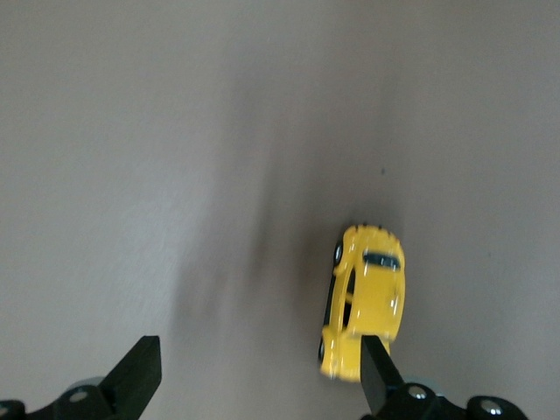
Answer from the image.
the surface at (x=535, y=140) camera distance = 27 cm
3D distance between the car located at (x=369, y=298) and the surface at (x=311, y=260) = 5 cm
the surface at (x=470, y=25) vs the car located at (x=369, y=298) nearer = The car located at (x=369, y=298)
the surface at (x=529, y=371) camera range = 27 cm
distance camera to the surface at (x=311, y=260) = 24 cm
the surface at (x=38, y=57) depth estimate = 22 cm
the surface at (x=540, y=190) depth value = 27 cm
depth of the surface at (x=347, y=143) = 25 cm
